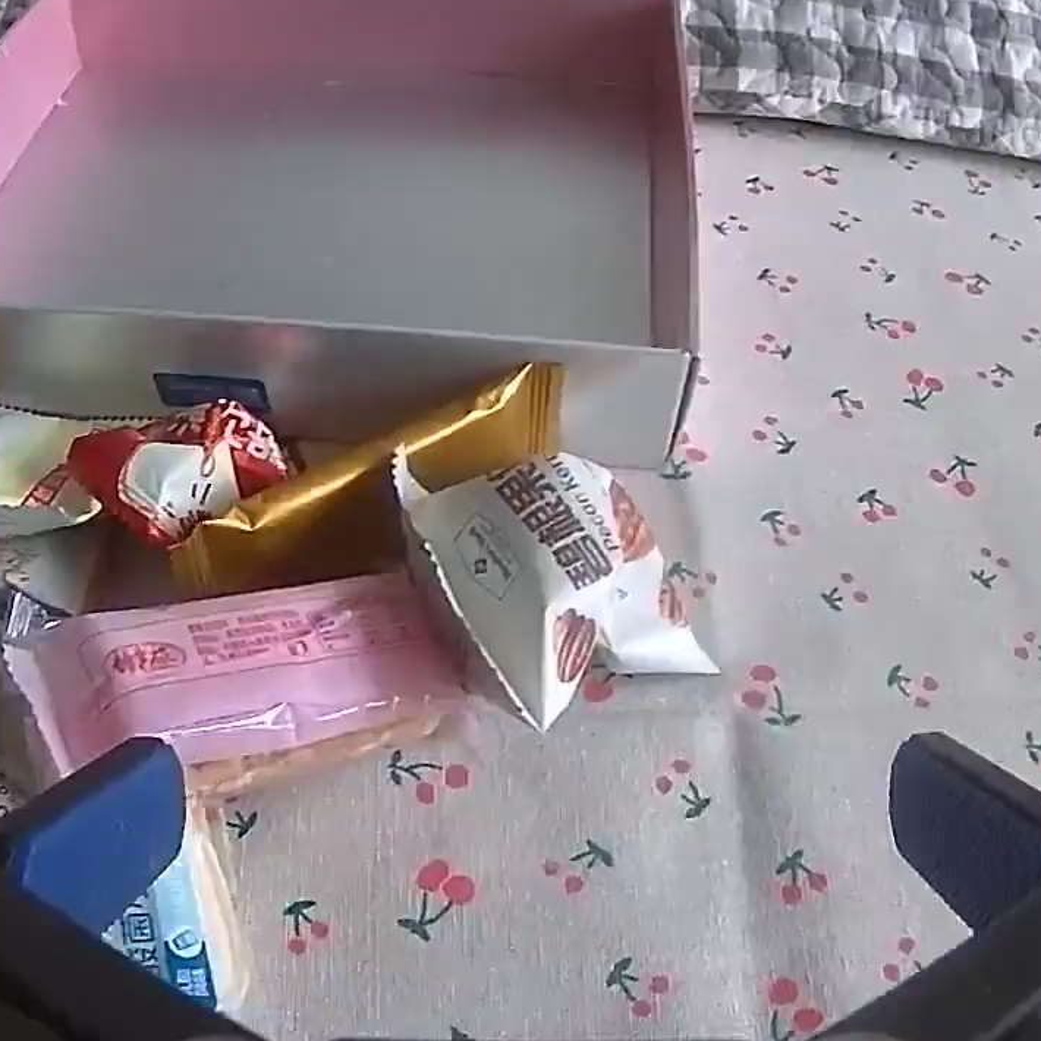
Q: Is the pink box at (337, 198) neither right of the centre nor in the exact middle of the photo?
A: Yes.
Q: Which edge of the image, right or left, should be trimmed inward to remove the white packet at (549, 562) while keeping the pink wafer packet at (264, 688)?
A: Right.
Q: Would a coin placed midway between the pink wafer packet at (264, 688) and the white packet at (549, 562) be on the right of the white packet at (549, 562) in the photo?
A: No.
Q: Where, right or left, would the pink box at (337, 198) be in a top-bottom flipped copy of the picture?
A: Left.
